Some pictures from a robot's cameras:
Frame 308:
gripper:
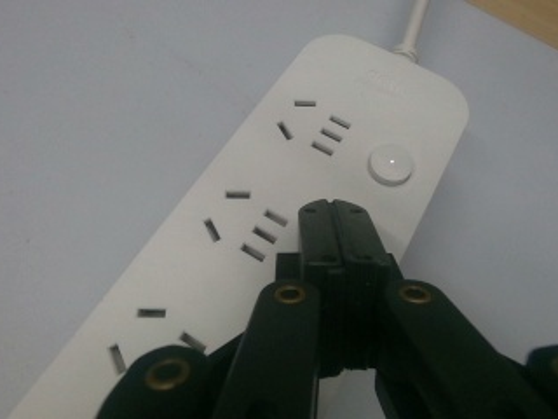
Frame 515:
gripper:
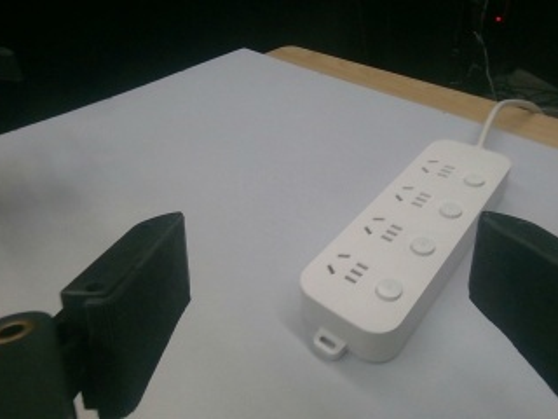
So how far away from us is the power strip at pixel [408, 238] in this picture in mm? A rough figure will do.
241mm.

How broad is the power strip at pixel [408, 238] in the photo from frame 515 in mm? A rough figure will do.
69mm.

